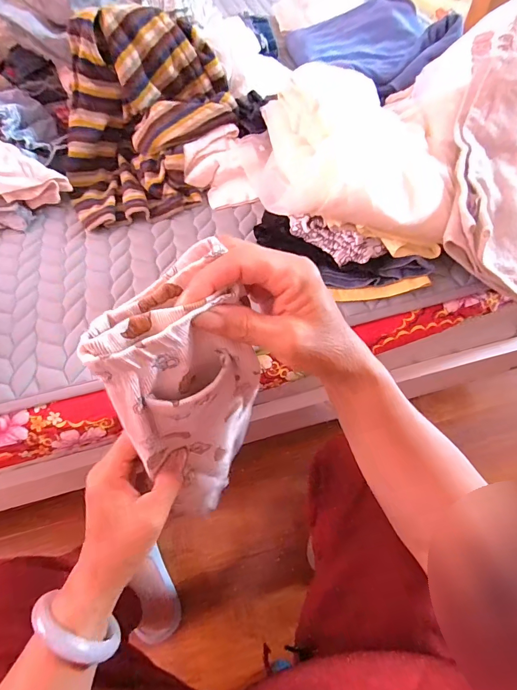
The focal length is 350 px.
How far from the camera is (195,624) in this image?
28.21 inches

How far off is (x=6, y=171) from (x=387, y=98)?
0.614 metres

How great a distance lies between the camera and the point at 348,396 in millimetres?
267

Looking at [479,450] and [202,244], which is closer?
[202,244]

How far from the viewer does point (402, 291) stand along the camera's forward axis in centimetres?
44.4

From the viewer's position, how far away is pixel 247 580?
2.574 feet

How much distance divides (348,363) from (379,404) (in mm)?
48

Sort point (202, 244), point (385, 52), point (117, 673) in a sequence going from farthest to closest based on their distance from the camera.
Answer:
point (385, 52), point (117, 673), point (202, 244)

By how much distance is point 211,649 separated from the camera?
0.698 metres

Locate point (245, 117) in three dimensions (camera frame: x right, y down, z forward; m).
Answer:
(-0.020, -0.354, 0.545)

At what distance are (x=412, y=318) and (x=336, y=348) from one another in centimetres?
27.1

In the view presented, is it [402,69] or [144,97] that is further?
[402,69]

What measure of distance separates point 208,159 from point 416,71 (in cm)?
38.4

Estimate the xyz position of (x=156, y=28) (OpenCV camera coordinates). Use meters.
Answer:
(-0.143, -0.443, 0.490)

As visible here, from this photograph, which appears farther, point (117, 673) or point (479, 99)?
point (479, 99)

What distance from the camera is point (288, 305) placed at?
214mm

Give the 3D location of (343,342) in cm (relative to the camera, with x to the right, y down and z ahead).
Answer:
(5.5, -0.2, 22.7)

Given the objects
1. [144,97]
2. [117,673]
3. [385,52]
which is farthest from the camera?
[385,52]

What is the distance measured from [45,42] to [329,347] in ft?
1.995

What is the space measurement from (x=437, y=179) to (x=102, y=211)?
452 mm

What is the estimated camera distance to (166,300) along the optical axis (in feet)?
0.670

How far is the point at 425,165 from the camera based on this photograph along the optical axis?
43.4cm

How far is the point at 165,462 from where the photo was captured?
0.944ft
